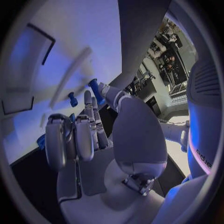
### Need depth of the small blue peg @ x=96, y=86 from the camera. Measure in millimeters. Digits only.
118

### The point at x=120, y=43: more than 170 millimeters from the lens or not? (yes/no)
no

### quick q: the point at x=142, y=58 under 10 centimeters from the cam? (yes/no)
no

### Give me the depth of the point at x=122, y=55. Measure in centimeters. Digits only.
12.6

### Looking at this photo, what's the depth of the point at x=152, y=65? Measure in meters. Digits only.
2.215

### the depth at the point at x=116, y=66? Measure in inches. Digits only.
5.9

